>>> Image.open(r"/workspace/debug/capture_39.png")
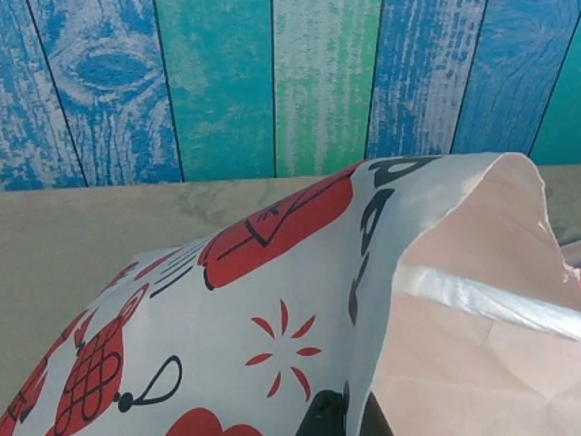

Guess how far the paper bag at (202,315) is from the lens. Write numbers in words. twelve centimetres
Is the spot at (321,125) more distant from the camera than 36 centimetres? yes
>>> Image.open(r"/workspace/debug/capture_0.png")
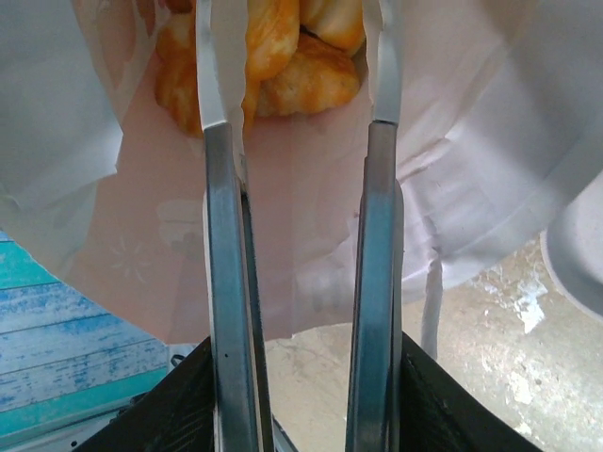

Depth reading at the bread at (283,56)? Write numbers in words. twenty centimetres
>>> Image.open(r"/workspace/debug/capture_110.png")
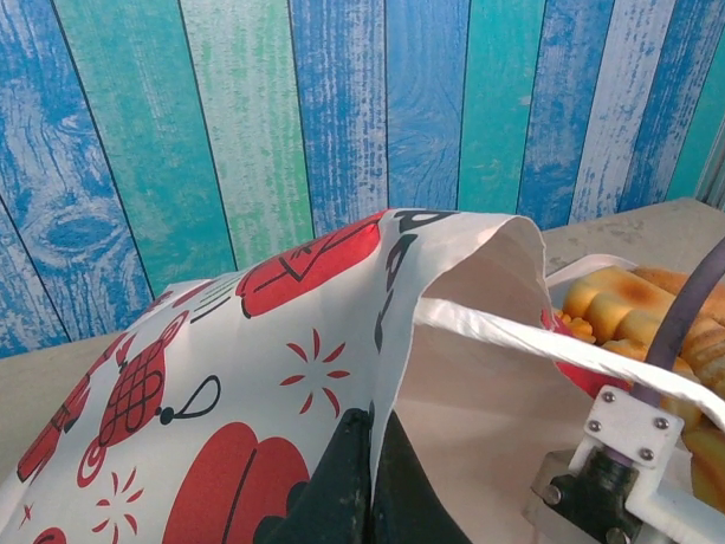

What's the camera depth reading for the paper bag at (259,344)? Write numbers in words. thirteen centimetres
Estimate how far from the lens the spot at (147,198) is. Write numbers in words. forty-six centimetres
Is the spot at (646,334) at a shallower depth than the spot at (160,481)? no
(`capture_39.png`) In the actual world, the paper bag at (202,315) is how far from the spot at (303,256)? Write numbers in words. three centimetres
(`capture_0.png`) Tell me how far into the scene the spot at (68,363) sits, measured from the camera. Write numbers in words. sixty-seven centimetres
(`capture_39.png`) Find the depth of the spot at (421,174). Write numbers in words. nine centimetres
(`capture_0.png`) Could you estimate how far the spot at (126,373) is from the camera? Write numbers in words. seventy-five centimetres
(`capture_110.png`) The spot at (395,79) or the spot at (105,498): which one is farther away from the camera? the spot at (395,79)
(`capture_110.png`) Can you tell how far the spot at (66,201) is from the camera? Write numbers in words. forty-four centimetres
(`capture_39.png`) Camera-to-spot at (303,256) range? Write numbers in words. eleven centimetres
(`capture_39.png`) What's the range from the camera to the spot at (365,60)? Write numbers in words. forty-nine centimetres
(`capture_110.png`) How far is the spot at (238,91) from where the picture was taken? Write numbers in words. forty-five centimetres
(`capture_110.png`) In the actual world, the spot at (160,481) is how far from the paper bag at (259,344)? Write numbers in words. five centimetres
